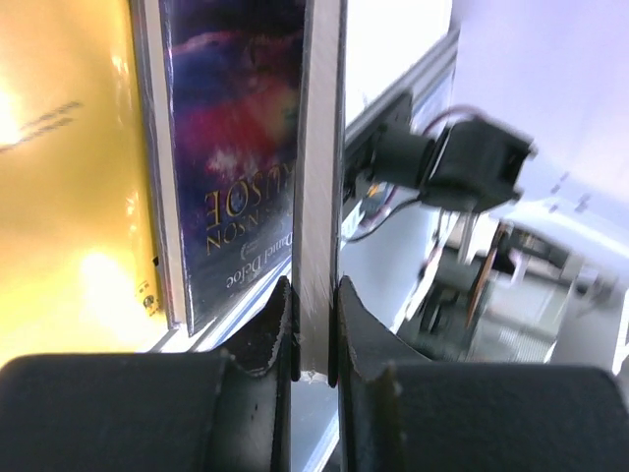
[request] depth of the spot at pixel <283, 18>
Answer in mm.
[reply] ~207 millimeters
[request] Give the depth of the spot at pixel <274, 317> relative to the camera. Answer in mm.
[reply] ~102 millimeters
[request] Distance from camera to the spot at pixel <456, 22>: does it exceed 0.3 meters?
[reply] yes
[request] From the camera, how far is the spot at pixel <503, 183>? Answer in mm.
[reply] ~340 millimeters
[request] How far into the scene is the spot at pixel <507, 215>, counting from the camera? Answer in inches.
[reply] ~14.7 inches
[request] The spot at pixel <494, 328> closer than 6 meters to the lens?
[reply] yes
